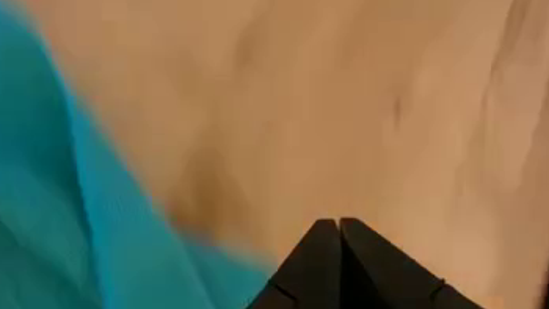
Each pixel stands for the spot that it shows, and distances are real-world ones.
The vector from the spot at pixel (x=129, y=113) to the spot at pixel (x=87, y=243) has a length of 2 inches.
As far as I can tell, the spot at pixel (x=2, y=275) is 7 inches from the camera.
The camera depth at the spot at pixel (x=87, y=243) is 7 inches.
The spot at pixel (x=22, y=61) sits 8 inches from the camera.
